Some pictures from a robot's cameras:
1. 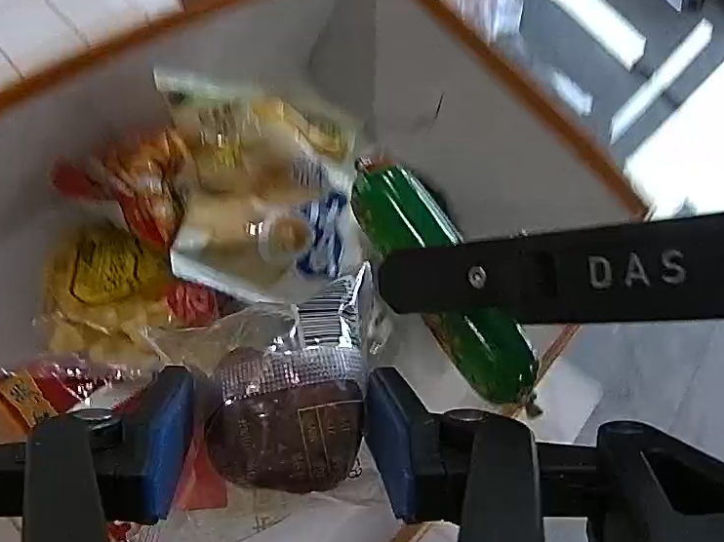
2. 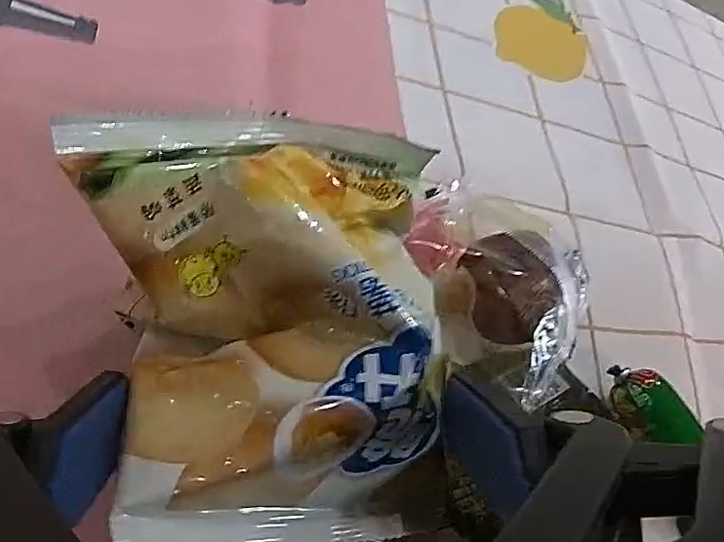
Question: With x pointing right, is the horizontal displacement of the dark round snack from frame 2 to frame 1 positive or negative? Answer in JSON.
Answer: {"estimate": "negative"}

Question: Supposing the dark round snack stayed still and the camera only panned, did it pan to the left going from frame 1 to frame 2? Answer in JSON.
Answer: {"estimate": "yes"}

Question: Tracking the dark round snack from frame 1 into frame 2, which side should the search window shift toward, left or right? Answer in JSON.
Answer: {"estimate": "right"}

